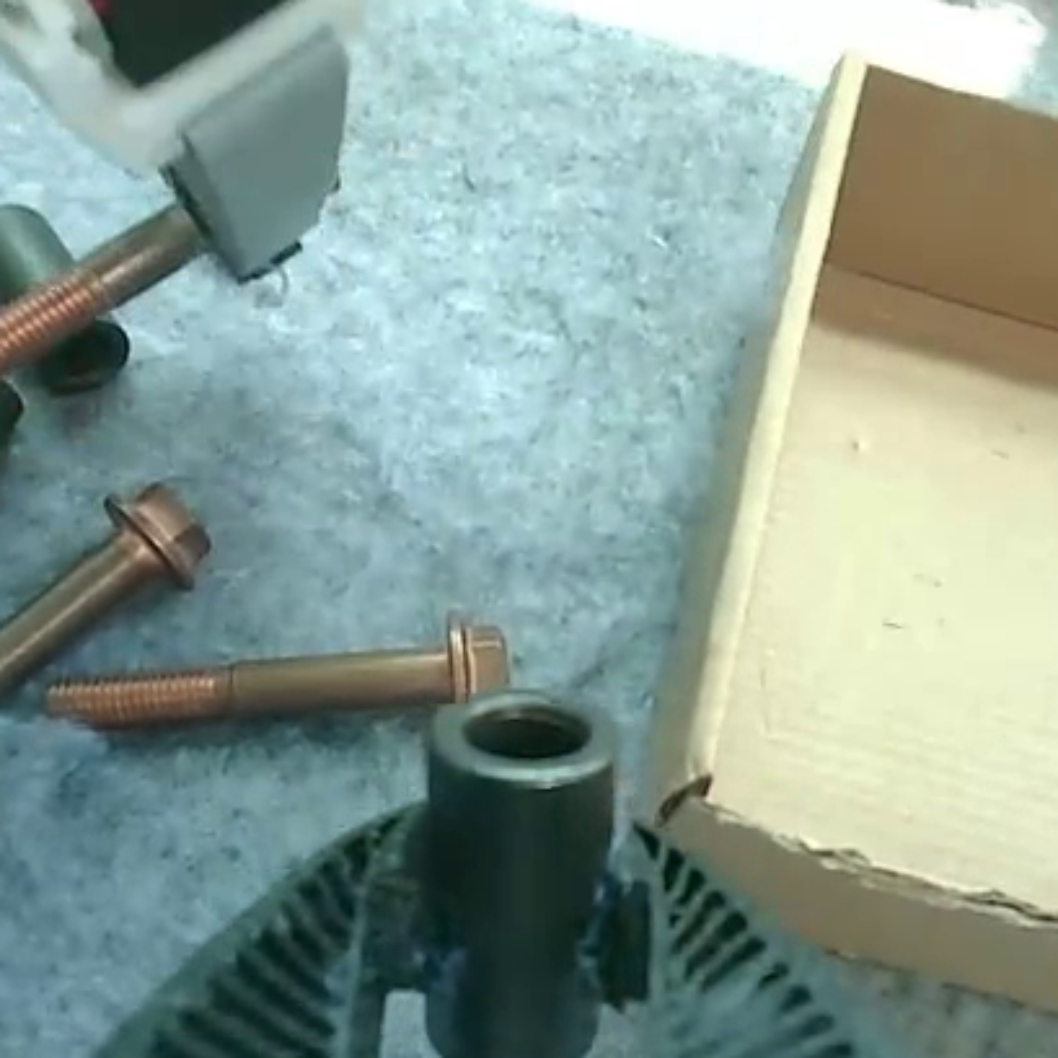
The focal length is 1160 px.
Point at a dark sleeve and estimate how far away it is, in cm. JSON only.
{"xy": [521, 792], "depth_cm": 10.6}
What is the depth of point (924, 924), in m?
0.162
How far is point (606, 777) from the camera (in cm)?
11.0
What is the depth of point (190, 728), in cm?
19.5
